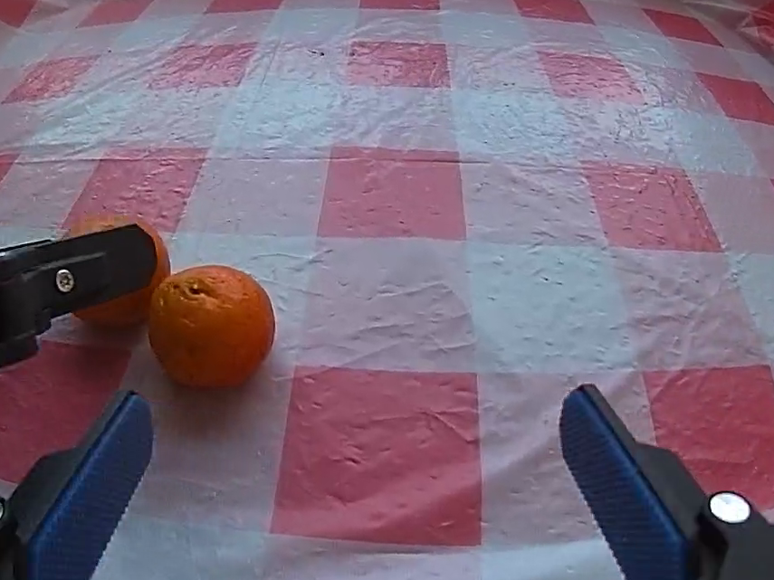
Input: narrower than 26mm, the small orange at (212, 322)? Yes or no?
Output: no
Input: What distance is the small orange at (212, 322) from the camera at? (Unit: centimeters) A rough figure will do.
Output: 15cm
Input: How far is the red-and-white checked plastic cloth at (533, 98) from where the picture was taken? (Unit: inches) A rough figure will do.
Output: 11in
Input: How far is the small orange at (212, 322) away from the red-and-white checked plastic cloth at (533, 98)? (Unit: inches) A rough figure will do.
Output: 8in
